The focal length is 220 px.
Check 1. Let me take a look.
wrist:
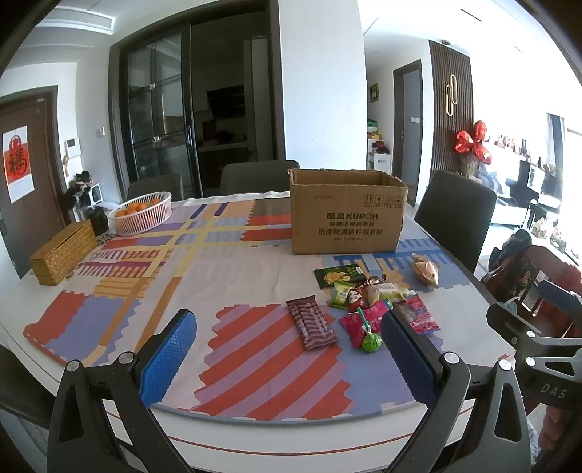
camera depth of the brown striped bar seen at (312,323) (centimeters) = 30
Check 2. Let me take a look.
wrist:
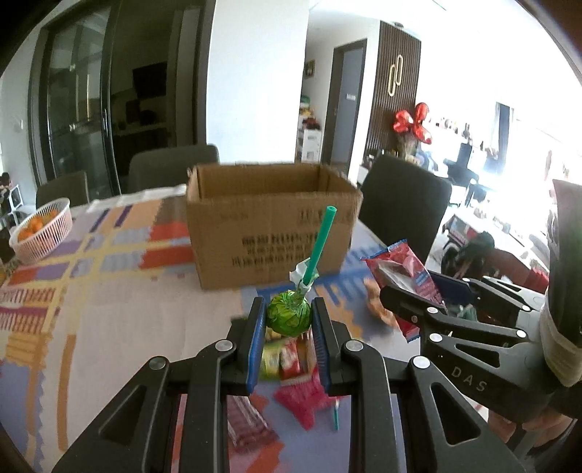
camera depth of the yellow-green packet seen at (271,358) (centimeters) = 23
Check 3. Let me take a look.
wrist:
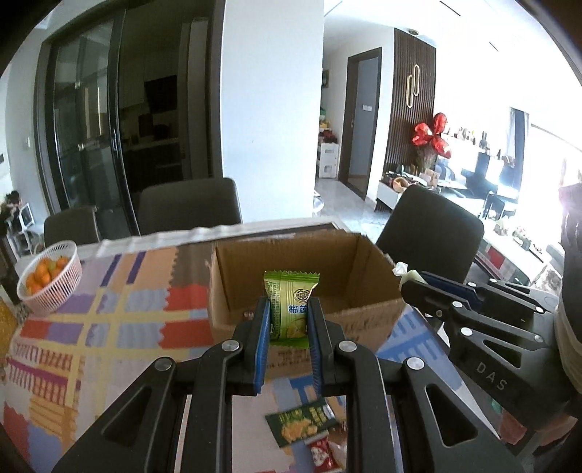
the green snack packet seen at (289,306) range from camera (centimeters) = 12
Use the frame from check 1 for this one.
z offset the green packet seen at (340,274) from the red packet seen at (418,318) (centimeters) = 11
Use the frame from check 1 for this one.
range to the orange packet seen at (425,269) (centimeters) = 35
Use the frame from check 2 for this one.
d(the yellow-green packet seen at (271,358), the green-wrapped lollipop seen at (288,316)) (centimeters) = 15
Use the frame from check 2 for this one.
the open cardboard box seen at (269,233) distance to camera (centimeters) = 28
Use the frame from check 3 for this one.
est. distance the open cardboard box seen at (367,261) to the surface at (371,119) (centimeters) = 326
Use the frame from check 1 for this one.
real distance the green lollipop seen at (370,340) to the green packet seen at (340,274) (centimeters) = 16
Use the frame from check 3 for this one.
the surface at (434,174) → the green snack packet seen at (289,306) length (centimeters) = 281
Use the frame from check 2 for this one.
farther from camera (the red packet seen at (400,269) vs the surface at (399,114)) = surface at (399,114)
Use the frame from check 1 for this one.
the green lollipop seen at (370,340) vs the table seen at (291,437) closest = table
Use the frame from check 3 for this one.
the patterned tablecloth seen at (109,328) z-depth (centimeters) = 32
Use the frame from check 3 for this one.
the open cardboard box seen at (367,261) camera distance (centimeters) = 34
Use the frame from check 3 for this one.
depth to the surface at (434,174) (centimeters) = 214
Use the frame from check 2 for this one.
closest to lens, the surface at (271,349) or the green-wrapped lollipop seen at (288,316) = green-wrapped lollipop seen at (288,316)
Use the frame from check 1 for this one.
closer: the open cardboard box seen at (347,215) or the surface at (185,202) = open cardboard box seen at (347,215)
